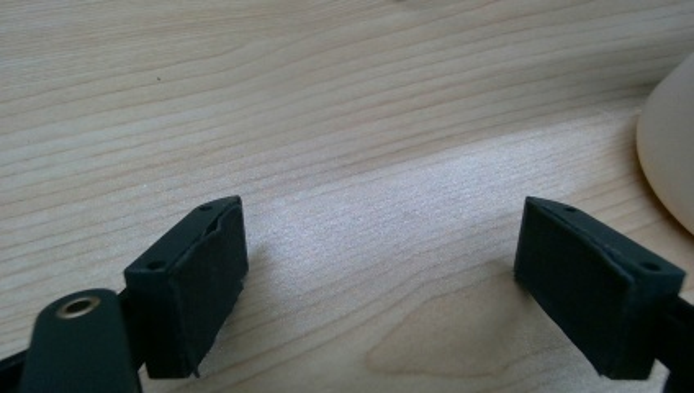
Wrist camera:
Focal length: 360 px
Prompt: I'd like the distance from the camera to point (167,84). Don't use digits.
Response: Fourteen centimetres.

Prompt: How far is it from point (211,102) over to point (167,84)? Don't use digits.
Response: Two centimetres.

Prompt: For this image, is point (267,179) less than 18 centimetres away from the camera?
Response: Yes.

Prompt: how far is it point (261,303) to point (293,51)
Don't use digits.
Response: Ten centimetres.

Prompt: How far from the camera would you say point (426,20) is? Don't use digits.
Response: Sixteen centimetres.

